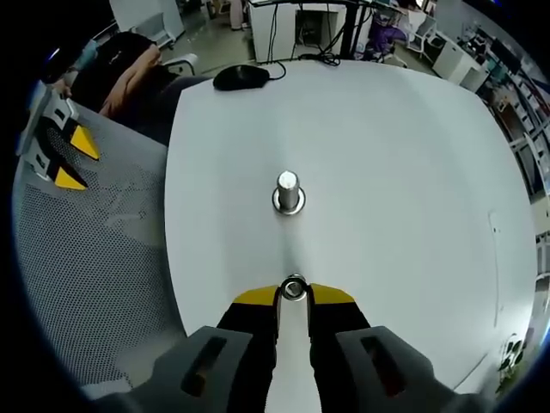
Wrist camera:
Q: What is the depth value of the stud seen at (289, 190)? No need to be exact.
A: I'd estimate 151 millimeters.
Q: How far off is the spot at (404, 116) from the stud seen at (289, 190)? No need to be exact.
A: The distance is about 294 millimeters.
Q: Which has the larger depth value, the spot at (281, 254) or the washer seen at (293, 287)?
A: The spot at (281, 254) is further away.
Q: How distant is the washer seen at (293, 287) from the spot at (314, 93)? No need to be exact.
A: Approximately 305 millimeters.
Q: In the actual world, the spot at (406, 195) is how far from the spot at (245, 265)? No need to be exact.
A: Estimated: 232 millimeters.
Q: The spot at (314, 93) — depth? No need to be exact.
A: 275 millimeters or so.
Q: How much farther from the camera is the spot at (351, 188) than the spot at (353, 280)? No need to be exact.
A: Around 32 millimeters, I think.
